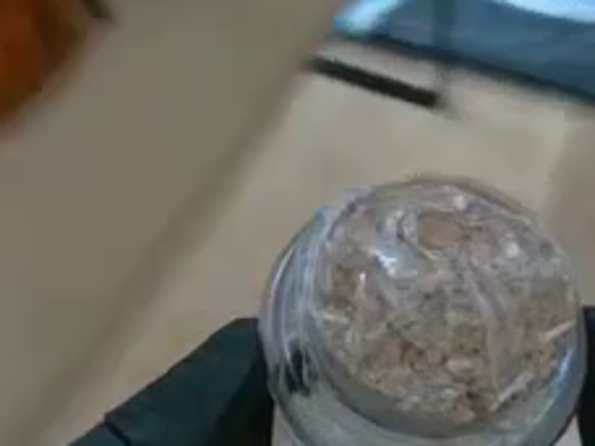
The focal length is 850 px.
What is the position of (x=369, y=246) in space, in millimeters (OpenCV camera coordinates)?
(8, 2, 92)

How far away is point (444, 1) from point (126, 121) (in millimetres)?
272

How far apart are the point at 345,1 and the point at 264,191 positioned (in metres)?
0.15

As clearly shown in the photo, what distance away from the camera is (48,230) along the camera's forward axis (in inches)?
9.33

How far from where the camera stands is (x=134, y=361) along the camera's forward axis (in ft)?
1.24

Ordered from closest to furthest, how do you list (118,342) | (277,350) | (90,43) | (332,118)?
(277,350)
(118,342)
(90,43)
(332,118)

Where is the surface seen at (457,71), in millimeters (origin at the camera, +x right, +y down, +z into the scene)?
(87, -82, 450)

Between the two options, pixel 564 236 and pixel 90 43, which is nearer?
pixel 90 43

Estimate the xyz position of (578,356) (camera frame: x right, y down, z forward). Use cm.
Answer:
(3.1, 1.4, 9.1)

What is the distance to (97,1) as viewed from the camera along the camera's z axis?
0.911ft

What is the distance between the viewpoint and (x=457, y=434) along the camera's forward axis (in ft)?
0.28

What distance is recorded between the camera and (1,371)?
214mm

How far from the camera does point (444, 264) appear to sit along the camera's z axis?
9.0 centimetres

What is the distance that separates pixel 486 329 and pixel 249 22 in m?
0.21

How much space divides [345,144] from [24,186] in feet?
0.70

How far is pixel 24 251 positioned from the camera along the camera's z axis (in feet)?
0.77

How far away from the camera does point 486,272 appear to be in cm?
9.0

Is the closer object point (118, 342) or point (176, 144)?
point (118, 342)

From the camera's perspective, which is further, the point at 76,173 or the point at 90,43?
the point at 90,43

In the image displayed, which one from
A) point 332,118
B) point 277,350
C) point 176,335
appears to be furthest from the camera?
point 332,118

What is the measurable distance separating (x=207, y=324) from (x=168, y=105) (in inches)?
5.83

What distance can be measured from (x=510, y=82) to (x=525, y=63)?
1.2 centimetres

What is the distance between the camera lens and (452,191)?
9.7 centimetres
